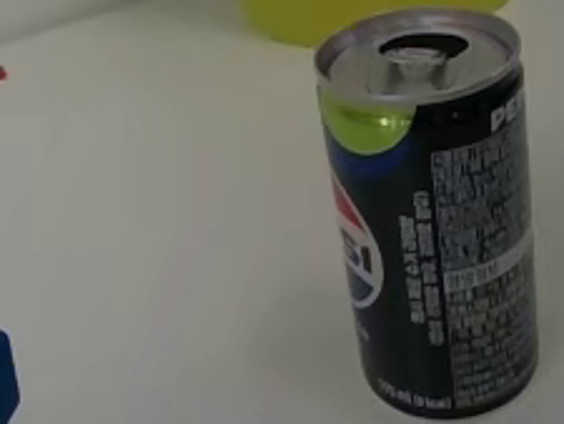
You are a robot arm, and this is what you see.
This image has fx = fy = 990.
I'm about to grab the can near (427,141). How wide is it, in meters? Maybe 0.049m.
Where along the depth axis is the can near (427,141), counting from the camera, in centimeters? I'd say 23.5cm.
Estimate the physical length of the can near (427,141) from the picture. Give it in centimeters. My estimate is 11.2cm.
